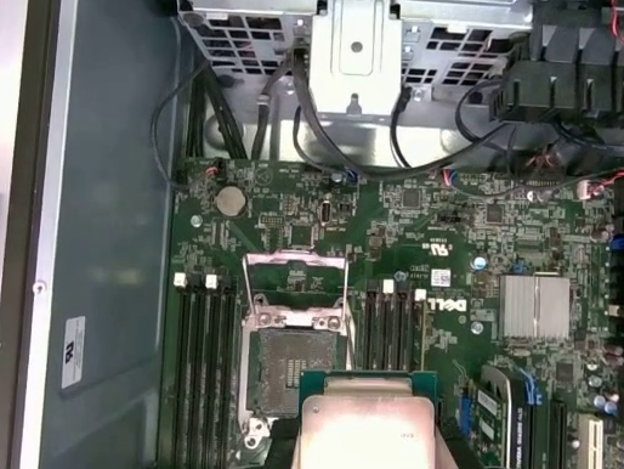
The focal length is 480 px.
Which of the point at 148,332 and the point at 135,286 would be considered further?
the point at 148,332

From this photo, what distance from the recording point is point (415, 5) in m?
0.257

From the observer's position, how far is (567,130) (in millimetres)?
272

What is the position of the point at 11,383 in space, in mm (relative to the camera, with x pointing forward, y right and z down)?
(181, -110, 55)

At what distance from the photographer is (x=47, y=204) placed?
18.5 centimetres

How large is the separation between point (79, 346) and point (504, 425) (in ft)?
0.710

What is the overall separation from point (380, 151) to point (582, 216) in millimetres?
147

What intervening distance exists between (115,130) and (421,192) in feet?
0.635

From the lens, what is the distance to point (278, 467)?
119 millimetres

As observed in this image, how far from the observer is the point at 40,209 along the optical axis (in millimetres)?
185

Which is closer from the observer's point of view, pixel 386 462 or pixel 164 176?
pixel 386 462

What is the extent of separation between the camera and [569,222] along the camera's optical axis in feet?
1.058

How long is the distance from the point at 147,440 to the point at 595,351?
1.005 ft

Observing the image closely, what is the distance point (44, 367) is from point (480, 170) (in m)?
0.283

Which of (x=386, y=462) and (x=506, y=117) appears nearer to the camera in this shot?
(x=386, y=462)

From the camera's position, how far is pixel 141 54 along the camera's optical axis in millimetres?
273

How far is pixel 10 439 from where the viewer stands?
17.9cm

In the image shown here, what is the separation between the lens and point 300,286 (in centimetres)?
32.8

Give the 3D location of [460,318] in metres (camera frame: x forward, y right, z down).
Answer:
(0.321, 0.101, 0.057)

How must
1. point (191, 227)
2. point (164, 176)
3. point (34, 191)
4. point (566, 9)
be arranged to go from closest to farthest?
point (34, 191), point (566, 9), point (164, 176), point (191, 227)

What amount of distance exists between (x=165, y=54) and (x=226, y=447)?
0.259m

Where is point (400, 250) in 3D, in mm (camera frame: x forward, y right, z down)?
(327, 60, 11)

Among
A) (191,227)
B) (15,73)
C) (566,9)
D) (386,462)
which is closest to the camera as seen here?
(386,462)
